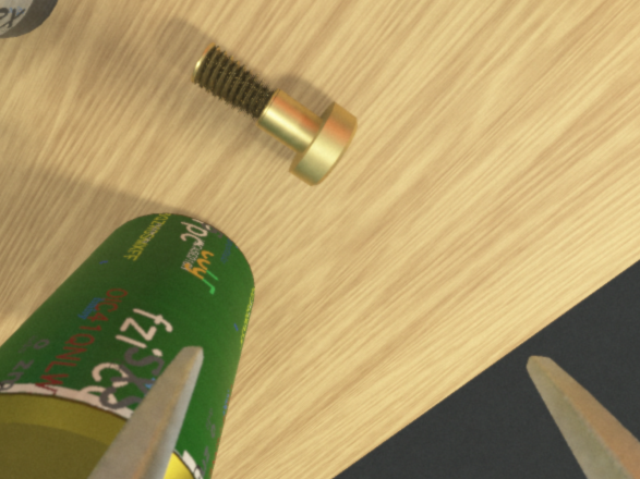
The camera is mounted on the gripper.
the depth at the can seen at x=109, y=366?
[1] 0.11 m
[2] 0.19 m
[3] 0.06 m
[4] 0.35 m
[1]
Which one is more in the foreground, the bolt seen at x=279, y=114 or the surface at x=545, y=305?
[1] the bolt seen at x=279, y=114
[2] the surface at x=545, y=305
[1]
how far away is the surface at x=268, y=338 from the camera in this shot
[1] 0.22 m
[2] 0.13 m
[1]
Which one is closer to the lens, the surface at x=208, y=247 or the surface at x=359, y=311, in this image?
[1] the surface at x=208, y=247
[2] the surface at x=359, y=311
[1]
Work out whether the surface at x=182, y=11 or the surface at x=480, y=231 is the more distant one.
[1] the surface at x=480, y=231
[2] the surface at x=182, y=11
[1]
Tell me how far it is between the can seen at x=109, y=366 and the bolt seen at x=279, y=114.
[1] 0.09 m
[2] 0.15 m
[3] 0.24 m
[1]
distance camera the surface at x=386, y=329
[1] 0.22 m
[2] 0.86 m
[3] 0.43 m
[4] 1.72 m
[1]
